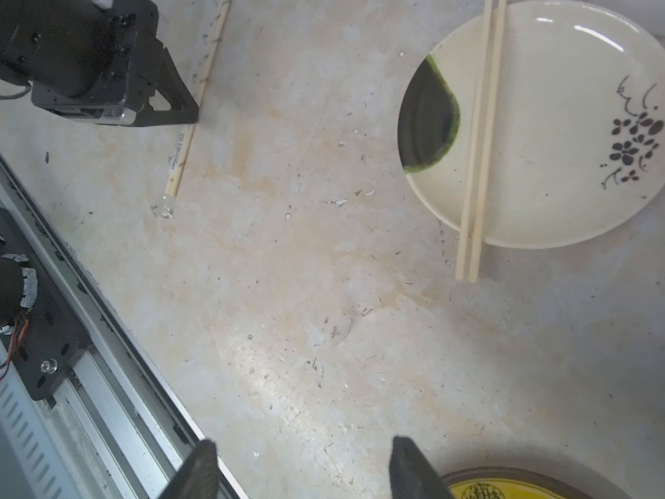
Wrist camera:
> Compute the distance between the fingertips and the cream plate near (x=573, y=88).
The straight-line distance between the gripper tips and the cream plate near (x=573, y=88) is 0.248 m.
